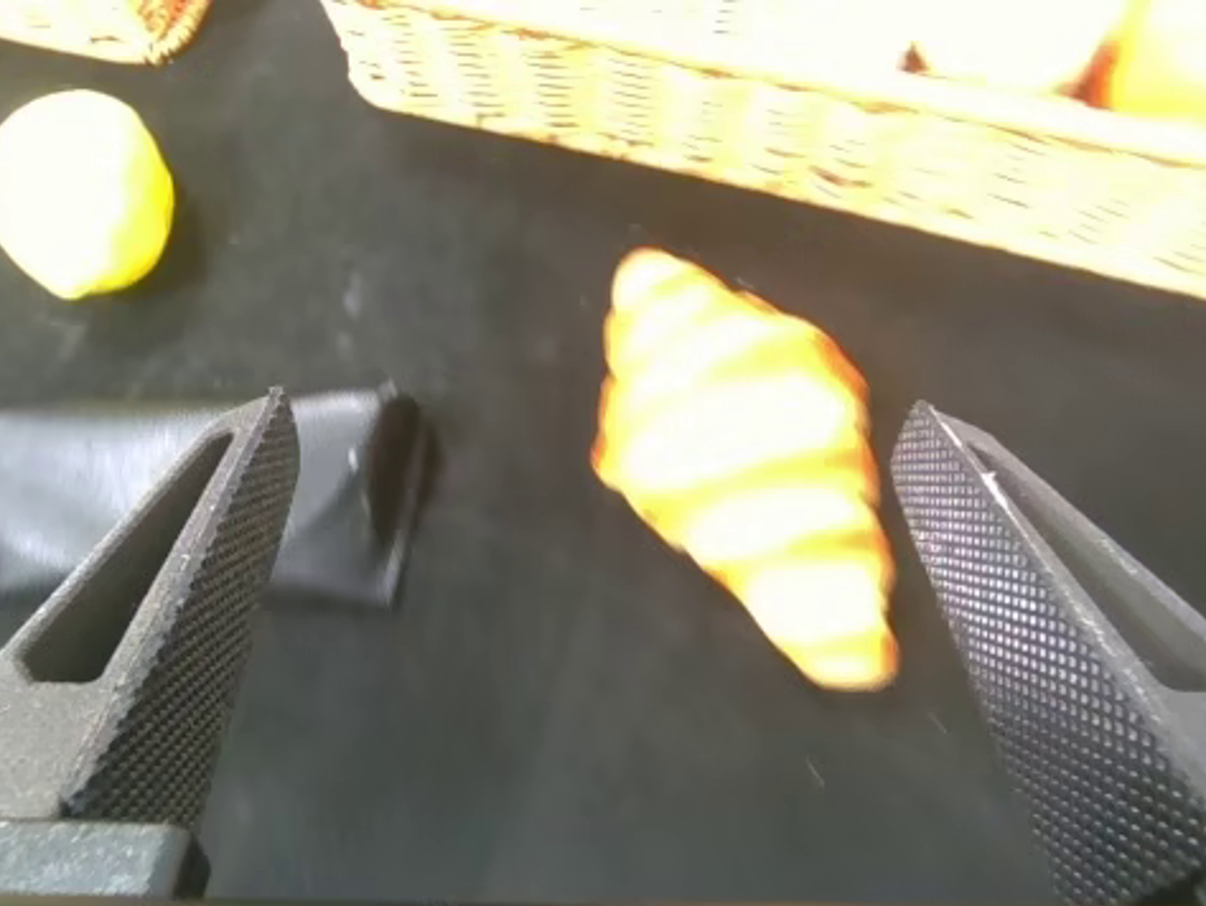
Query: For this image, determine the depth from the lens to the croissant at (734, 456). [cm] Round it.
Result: 24
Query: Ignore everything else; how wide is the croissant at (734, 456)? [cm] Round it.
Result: 8
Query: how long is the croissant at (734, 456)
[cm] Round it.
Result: 12
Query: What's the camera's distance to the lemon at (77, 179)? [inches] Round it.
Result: 12
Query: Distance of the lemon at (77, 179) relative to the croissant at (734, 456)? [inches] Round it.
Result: 10
